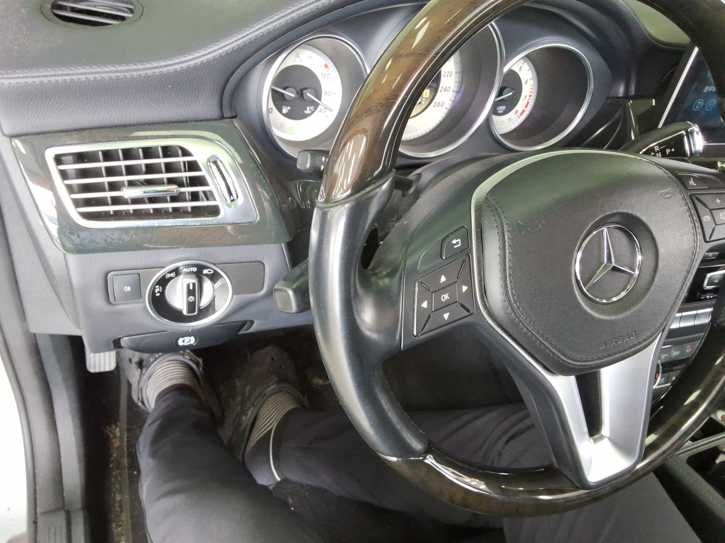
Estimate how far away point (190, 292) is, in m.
0.496
